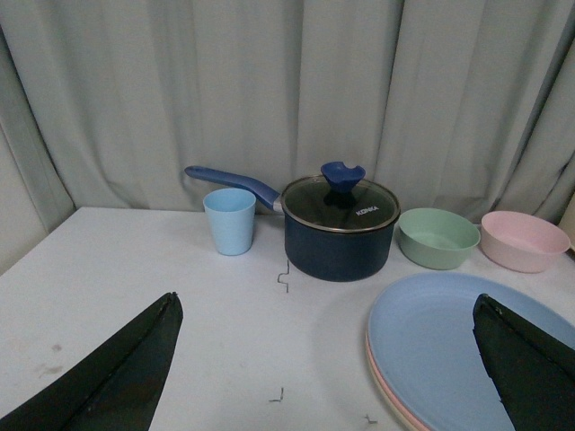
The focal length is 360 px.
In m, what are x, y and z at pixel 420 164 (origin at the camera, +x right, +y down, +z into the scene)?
(0.210, -0.088, 0.564)

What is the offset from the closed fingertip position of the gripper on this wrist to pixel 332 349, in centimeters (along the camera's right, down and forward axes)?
(4.2, 12.4, 30.1)

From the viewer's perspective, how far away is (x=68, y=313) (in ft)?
1.470

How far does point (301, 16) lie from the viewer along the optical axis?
46.3 centimetres

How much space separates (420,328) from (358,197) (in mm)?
193

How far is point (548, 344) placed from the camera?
0.078 metres

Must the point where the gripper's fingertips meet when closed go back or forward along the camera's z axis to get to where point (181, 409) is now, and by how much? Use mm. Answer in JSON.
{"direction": "forward", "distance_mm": 240}

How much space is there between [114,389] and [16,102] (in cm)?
61.1

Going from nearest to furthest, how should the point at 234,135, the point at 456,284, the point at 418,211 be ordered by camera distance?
the point at 456,284
the point at 234,135
the point at 418,211

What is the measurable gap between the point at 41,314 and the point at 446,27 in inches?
24.57

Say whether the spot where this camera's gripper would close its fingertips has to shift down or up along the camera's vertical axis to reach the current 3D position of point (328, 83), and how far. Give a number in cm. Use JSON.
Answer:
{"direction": "up", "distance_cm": 21.4}

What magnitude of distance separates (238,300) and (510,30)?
50.1 centimetres

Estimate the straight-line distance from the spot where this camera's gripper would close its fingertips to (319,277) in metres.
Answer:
0.413

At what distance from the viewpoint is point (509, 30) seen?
0.463m

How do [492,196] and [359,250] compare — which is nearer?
[359,250]

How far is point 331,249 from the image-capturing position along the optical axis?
1.549 feet

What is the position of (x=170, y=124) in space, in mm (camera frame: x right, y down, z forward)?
(-179, -148, 547)

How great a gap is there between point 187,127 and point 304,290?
0.308m

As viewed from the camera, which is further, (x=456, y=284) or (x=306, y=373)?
(x=456, y=284)

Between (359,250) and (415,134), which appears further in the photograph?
(415,134)

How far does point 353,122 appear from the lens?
21.09 inches

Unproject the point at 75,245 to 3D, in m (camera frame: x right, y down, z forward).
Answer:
(-0.337, 0.039, 0.567)

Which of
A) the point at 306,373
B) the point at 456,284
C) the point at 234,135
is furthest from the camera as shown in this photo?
the point at 234,135

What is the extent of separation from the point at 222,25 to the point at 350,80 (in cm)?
18.6

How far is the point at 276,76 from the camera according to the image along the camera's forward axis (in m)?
0.501

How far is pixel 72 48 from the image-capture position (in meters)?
0.498

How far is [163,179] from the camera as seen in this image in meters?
0.610
